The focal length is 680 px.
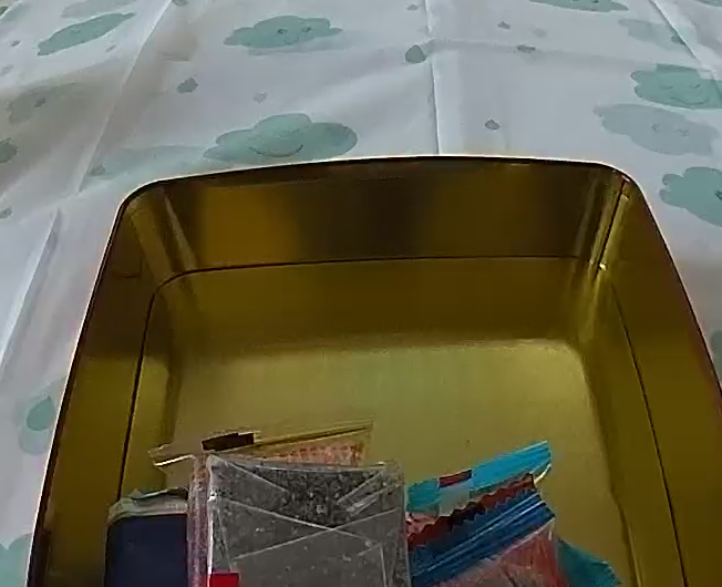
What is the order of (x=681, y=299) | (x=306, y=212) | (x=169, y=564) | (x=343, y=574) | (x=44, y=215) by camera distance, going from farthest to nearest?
(x=44, y=215)
(x=306, y=212)
(x=681, y=299)
(x=169, y=564)
(x=343, y=574)

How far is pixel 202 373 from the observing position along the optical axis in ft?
0.768

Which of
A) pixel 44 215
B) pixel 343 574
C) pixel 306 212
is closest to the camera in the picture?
pixel 343 574

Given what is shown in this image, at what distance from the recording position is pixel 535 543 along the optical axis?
0.141 metres

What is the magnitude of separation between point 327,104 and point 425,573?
26.1cm

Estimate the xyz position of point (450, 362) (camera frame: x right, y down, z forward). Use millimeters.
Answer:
(31, 23, 234)

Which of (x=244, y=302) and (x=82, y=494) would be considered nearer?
(x=82, y=494)

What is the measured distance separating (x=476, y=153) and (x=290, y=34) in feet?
0.516

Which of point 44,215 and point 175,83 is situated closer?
point 44,215

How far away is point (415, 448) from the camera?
21.3 cm

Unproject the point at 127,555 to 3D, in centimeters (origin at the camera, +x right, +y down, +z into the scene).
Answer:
(-5.6, 6.2, 14.9)

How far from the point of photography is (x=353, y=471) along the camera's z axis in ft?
0.388

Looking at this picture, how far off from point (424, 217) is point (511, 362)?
0.193 ft

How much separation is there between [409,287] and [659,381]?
0.320 ft

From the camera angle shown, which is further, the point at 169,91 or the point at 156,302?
the point at 169,91

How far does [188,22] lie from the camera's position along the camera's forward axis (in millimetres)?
418

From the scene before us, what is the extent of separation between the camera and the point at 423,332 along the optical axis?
243 mm

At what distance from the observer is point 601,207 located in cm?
23.4

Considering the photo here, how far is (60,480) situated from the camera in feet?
0.513

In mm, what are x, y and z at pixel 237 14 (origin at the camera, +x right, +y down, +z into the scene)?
(-76, -186, 420)

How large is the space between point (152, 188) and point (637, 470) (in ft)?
0.611

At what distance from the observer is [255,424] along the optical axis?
0.721 ft

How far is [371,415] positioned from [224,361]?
2.23 inches
